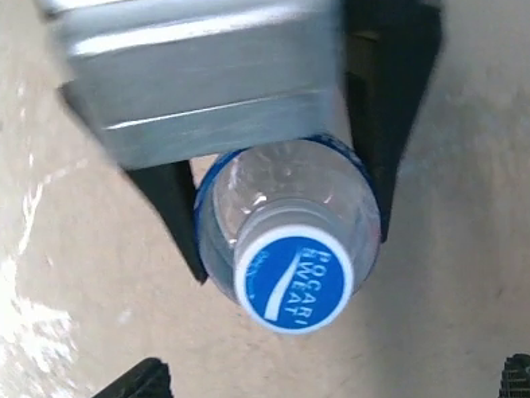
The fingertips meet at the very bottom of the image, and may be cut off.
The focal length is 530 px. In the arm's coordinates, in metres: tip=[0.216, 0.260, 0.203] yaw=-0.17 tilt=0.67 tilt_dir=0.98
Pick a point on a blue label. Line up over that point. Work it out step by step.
Blue label: at (295, 279)
Where the gripper would land: (224, 305)
Gap right in the picture ≈ 0.001 m
Gap up in the picture ≈ 0.018 m
Picture right, in the arm's axes = (cos(yaw), sin(yaw)) = (cos(-0.17), sin(-0.17)) = (0.986, -0.169)
Picture up, in the arm's axes = (-sin(yaw), cos(yaw)) = (0.169, 0.986)
Move = gap right * picture right + gap up * picture up = 0.001 * (0.986, -0.169) + 0.018 * (0.169, 0.986) = (0.004, 0.018) m
New position = tip + move = (0.216, 0.260) + (0.004, 0.018) = (0.220, 0.278) m
Length of the move = sqrt(0.004^2 + 0.018^2) = 0.018 m
Lined up to begin with (within 0.02 m)? 0.018 < 0.02, so yes
